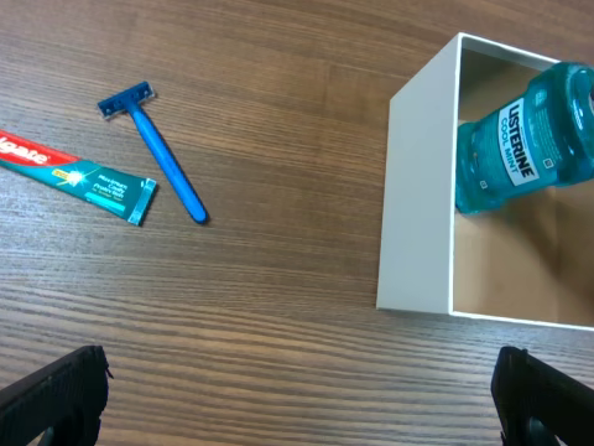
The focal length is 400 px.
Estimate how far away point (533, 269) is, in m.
0.37
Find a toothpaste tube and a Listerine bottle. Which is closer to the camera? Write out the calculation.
Toothpaste tube: pixel (113, 190), depth: about 28.1 cm
Listerine bottle: pixel (542, 144), depth: about 24.9 cm
Compare the depths: 24.9 < 28.1
Closer: Listerine bottle
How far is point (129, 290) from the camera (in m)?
0.28
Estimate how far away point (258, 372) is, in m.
0.29
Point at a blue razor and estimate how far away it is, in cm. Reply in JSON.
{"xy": [124, 103], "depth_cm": 29.4}
